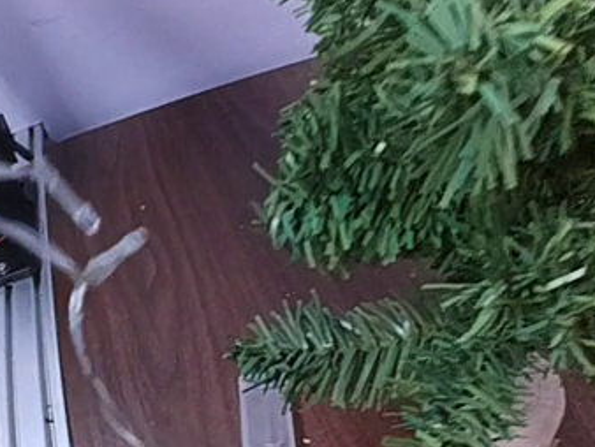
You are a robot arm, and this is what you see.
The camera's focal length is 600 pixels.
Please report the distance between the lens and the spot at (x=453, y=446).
15.3 centimetres

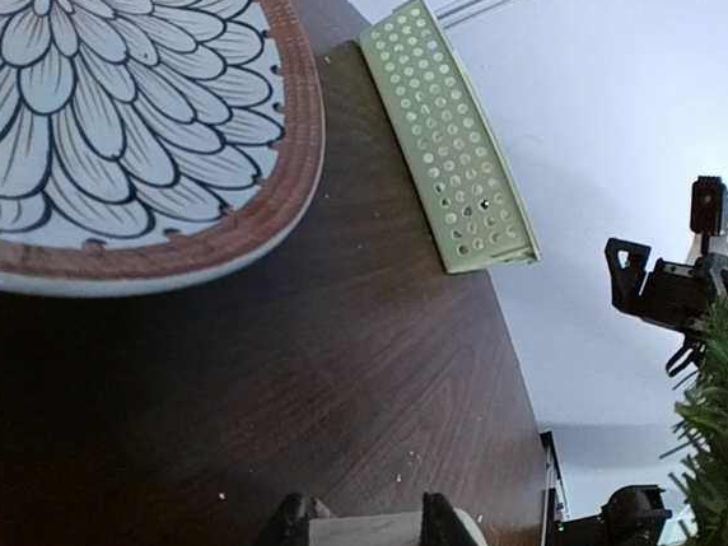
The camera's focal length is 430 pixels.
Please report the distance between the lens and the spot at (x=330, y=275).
19.7 centimetres

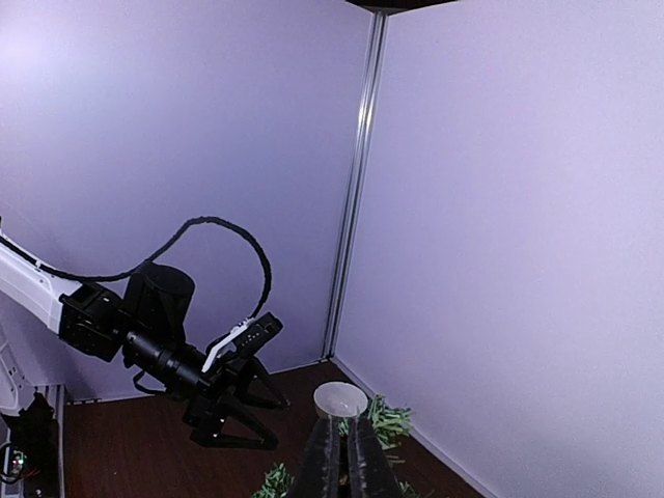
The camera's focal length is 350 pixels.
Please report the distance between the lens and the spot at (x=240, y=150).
69.3 centimetres

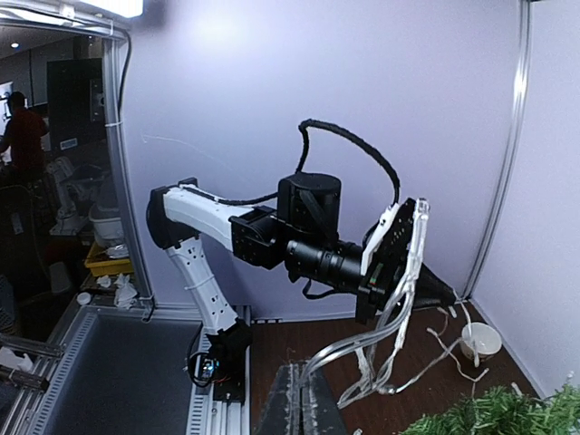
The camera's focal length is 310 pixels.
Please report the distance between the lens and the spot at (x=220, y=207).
43.8 centimetres

